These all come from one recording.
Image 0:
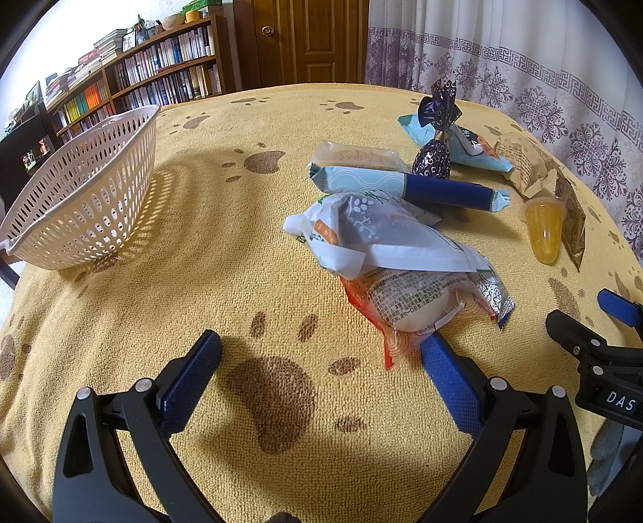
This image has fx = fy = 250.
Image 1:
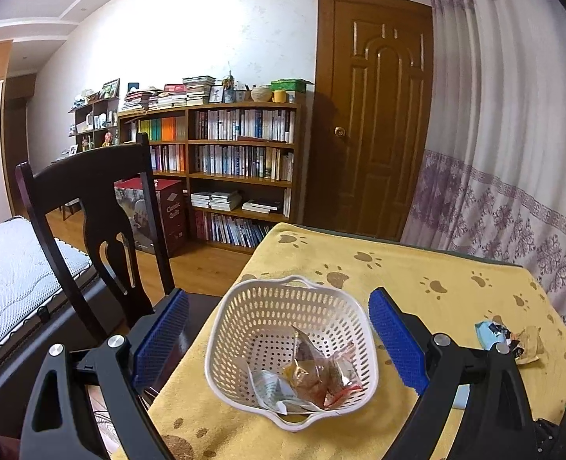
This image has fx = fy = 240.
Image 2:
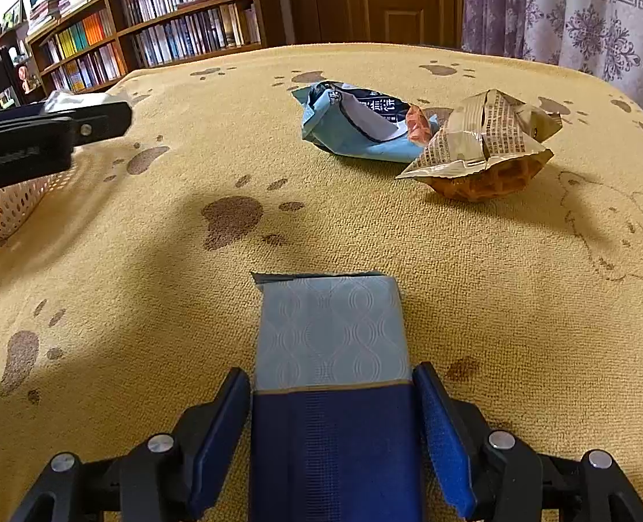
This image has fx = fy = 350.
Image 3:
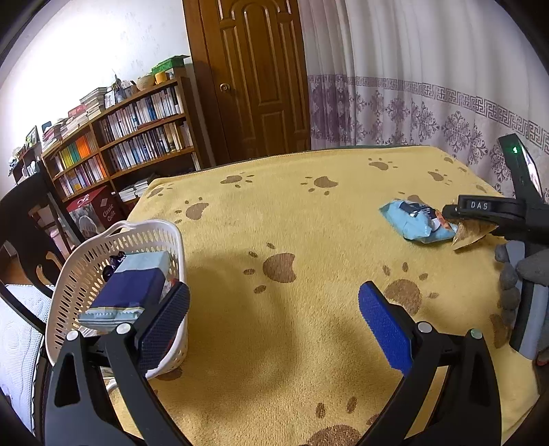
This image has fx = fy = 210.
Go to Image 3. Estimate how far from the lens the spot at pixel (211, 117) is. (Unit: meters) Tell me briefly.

Roughly 1.426 m.

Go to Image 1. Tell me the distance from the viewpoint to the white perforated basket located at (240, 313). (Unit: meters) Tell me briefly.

Roughly 0.281 m from the viewpoint.

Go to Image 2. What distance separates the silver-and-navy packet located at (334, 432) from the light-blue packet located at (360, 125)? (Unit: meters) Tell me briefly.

Approximately 0.169 m.

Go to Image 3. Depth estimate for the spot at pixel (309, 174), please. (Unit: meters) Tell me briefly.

Looks like 0.390 m.

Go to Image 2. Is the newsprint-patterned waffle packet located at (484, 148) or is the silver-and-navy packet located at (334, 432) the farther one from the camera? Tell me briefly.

Probably the newsprint-patterned waffle packet.

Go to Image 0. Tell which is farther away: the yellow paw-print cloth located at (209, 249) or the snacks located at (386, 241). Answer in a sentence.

That would be the yellow paw-print cloth.

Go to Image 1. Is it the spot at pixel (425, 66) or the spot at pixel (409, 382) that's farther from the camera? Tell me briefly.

The spot at pixel (425, 66), I'd say.

